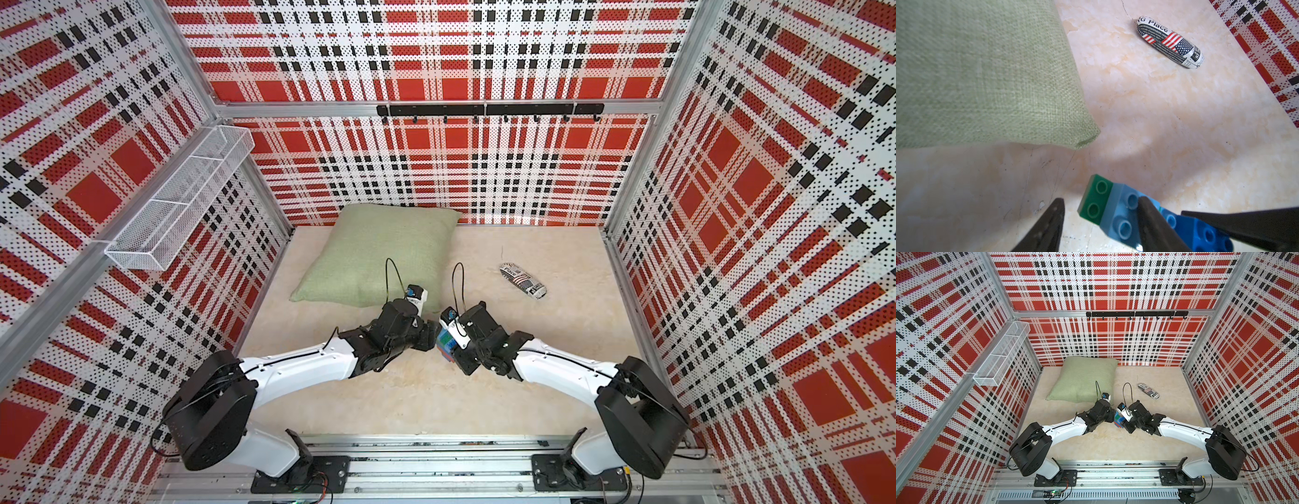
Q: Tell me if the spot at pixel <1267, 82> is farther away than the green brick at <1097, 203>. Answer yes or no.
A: Yes.
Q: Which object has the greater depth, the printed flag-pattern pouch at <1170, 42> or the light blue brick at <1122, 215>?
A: Looking at the printed flag-pattern pouch at <1170, 42> and the light blue brick at <1122, 215>, the one further back is the printed flag-pattern pouch.
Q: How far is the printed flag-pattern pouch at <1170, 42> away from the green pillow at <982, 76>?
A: Measured point to point, the printed flag-pattern pouch at <1170, 42> and the green pillow at <982, 76> are 31.4 centimetres apart.
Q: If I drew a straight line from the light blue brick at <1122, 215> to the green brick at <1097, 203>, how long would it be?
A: As the crow flies, the light blue brick at <1122, 215> to the green brick at <1097, 203> is 2.1 centimetres.
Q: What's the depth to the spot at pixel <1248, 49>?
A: The estimated depth of the spot at pixel <1248, 49> from the camera is 45.6 centimetres.
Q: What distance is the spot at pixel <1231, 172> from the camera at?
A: The depth of the spot at pixel <1231, 172> is 25.4 centimetres.
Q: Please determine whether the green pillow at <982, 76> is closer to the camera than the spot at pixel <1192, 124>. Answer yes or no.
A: Yes.
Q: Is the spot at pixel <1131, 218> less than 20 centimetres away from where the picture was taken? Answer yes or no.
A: Yes.
